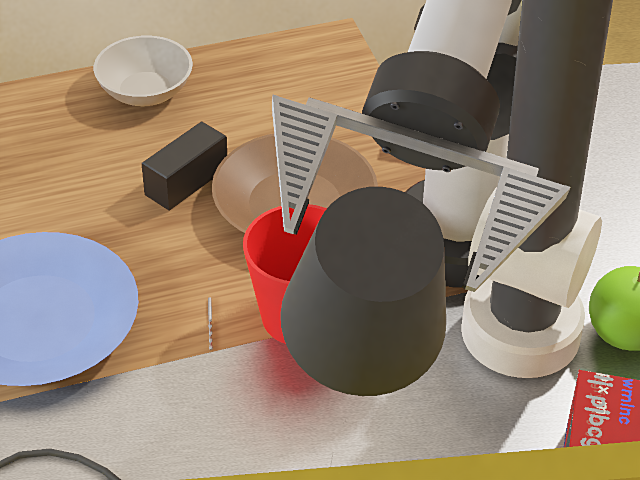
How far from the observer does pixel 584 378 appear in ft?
3.377

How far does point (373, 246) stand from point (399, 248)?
0.040 feet

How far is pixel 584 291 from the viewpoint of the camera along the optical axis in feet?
3.902

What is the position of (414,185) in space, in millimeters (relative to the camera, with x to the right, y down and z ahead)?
(81, -47, 1226)

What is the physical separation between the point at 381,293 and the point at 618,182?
0.669 meters

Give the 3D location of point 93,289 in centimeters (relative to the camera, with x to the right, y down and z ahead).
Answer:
(-18.5, 4.0, 117.5)

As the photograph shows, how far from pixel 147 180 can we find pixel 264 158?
0.109 metres

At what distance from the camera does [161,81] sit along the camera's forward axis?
137.1 centimetres

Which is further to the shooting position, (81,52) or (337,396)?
(81,52)

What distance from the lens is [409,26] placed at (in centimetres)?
178.7

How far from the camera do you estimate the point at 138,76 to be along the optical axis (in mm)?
1376

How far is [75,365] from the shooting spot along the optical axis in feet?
3.630

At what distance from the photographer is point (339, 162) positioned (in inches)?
50.29

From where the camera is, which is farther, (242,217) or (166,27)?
(166,27)

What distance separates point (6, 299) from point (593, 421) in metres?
0.483

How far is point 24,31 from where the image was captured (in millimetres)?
1728

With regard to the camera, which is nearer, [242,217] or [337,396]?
[337,396]
